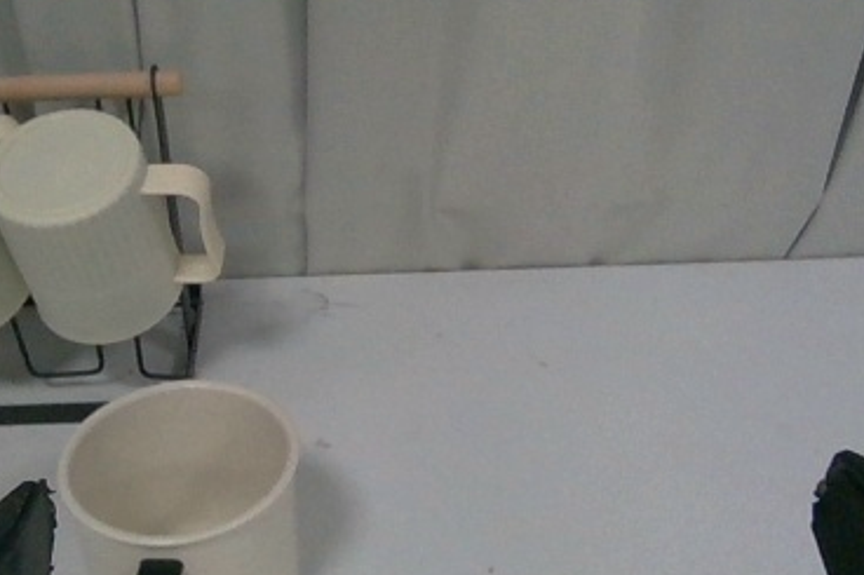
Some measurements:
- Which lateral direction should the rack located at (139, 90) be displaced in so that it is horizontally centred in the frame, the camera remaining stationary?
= right
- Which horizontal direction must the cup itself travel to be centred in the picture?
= right
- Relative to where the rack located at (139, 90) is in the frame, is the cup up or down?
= down
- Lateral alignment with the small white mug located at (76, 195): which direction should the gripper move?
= left
